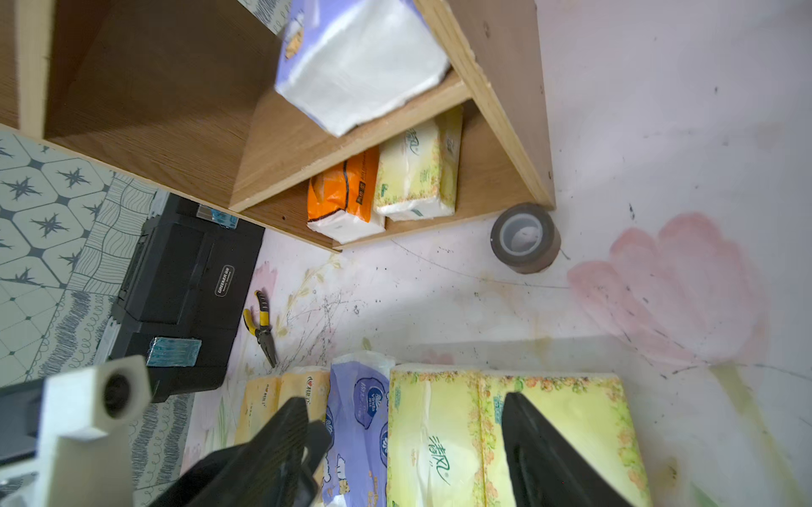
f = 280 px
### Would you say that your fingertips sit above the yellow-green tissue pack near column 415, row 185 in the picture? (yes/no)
no

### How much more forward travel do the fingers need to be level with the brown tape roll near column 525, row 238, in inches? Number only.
6.8

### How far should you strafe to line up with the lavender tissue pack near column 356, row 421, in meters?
left: 0.048

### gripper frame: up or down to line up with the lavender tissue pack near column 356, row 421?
down

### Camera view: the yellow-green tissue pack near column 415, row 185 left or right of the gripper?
right

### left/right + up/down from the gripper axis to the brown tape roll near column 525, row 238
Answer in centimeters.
right: 11.1, down: 2.0

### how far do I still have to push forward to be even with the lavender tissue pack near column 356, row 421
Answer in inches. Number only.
4.8

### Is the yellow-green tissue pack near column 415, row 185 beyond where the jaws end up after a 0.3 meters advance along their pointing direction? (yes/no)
no

